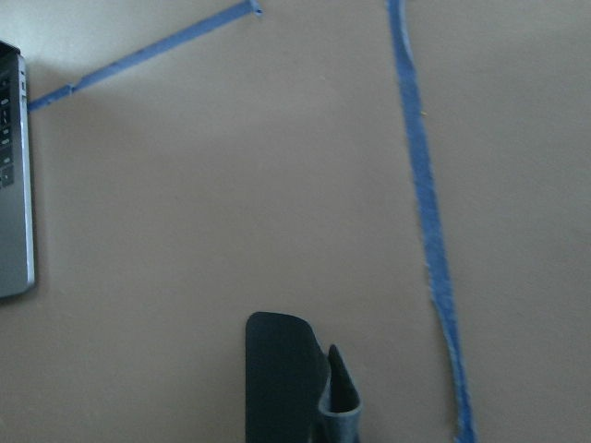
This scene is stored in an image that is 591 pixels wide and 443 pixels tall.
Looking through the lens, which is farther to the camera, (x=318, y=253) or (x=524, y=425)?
(x=318, y=253)

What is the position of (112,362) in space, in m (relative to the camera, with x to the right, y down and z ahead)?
(-0.133, 0.103, 0.309)

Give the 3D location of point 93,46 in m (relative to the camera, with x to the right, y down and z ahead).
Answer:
(-0.166, -0.142, 0.348)

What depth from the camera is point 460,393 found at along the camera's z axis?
0.666ft

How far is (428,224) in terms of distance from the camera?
21.7 centimetres

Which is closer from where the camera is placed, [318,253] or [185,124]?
[318,253]

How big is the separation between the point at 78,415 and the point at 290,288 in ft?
0.674

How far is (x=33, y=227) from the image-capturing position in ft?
1.193

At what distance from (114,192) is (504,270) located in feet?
0.880

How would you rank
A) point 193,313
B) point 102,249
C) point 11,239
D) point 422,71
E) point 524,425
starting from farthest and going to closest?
point 11,239 > point 102,249 > point 193,313 > point 422,71 > point 524,425

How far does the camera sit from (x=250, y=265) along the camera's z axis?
26.2 cm

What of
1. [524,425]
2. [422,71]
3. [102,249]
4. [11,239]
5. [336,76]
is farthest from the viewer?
[11,239]

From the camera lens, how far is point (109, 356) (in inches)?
12.23

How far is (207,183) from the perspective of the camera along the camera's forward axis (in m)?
0.283

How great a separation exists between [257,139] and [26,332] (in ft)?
0.867

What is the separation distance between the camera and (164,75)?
30.9 cm

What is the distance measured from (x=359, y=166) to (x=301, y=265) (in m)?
0.065

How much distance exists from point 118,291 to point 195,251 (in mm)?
76

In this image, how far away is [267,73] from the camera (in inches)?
10.58

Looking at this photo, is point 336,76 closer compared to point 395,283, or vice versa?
point 395,283

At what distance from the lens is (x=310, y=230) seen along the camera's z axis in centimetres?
24.6

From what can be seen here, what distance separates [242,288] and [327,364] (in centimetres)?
7.5

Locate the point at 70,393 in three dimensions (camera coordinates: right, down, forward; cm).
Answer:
(-17.3, 13.3, 32.6)
